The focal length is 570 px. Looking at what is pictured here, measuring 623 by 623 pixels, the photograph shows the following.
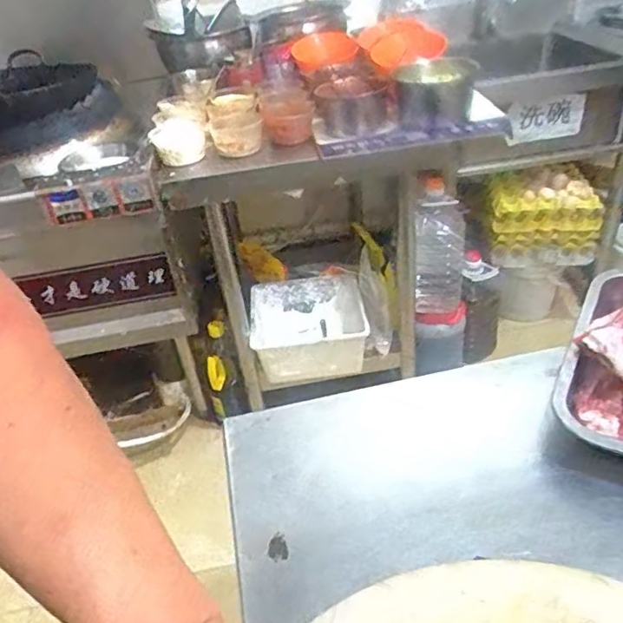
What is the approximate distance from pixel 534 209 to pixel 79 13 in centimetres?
141.5

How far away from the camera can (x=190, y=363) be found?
1569 millimetres

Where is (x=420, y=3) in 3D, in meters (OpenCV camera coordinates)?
(0.349, -0.989, 1.831)

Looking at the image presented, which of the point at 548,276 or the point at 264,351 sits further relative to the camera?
the point at 548,276

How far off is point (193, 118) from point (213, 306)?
0.571 meters

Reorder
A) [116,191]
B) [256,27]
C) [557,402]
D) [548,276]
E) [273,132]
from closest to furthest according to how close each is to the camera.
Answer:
[557,402] < [116,191] < [273,132] < [256,27] < [548,276]

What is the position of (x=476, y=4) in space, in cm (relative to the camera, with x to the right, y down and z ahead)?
(51.4, -95.5, 177.7)

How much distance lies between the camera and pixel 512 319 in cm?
192.5

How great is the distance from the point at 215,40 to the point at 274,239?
779 millimetres

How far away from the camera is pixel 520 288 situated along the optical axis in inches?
71.44

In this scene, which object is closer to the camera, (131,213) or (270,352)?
(131,213)

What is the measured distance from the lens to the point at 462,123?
1.188 m

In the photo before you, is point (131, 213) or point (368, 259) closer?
point (131, 213)

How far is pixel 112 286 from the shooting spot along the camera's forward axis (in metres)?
1.210

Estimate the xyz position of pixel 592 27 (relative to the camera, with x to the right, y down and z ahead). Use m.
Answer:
(0.818, -0.828, 1.664)

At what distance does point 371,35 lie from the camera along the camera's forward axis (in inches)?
57.66

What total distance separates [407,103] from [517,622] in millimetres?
1117

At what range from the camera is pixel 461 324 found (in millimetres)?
1526

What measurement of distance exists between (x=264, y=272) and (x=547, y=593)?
1.348 metres

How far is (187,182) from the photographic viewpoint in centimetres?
114.9

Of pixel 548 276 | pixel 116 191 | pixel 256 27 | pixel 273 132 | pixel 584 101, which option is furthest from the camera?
pixel 548 276

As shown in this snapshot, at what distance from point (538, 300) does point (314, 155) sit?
1046mm

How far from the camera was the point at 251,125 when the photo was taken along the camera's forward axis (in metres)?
1.194
